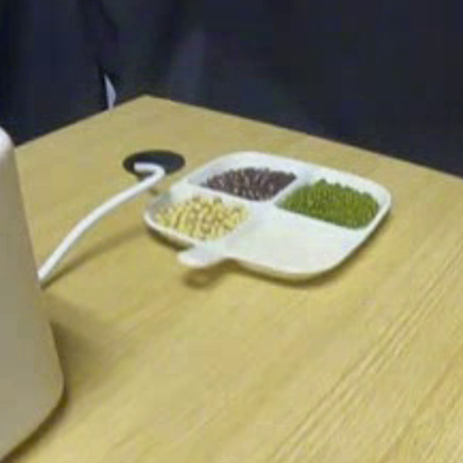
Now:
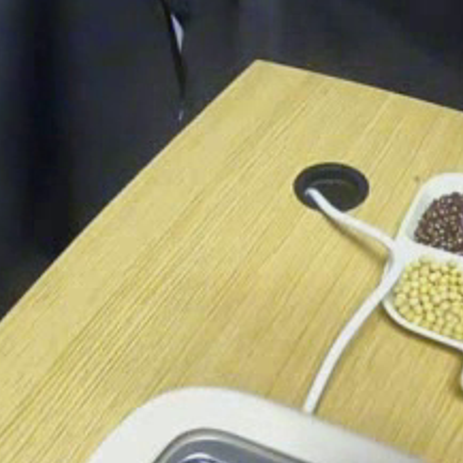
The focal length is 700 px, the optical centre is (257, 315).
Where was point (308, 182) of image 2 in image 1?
[137, 159]
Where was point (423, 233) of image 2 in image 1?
[206, 183]
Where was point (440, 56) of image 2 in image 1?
[311, 109]
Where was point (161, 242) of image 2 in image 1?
hidden
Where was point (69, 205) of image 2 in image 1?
out of view
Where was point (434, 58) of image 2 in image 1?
[307, 112]
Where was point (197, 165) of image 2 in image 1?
[58, 147]
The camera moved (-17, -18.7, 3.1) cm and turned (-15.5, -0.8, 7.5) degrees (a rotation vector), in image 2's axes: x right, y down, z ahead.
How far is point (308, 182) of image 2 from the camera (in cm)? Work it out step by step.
In image 1: (137, 159)
Lens distortion: too large to triangulate
Depth by eye ≈ 51.6 cm
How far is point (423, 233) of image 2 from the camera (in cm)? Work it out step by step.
In image 1: (206, 183)
Lens distortion: too large to triangulate
Depth by eye ≈ 45.9 cm
